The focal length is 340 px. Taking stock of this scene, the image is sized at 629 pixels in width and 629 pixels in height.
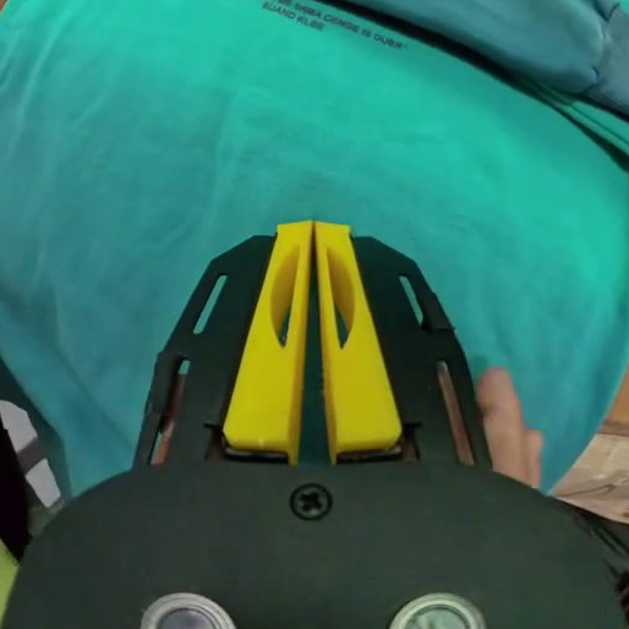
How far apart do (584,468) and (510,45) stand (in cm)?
37.2

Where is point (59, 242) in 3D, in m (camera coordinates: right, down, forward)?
(-0.209, -0.048, 0.227)

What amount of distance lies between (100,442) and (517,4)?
49.8 cm

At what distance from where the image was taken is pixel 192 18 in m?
0.193

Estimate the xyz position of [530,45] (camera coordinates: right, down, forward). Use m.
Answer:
(0.167, -0.190, 0.168)

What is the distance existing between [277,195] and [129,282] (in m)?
0.128

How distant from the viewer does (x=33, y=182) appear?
0.218 m

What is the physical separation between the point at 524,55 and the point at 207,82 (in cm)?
24.5

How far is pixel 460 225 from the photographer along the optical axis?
0.215 metres

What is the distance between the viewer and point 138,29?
19.2 cm

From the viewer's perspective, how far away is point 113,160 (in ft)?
0.700

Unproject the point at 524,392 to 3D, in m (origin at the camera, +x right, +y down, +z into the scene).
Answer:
(0.156, 0.065, 0.229)

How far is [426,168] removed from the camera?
211 mm

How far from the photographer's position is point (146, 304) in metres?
0.233

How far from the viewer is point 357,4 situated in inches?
7.57

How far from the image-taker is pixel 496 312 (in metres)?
0.222

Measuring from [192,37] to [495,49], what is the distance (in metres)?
0.241

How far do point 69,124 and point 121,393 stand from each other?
0.742ft
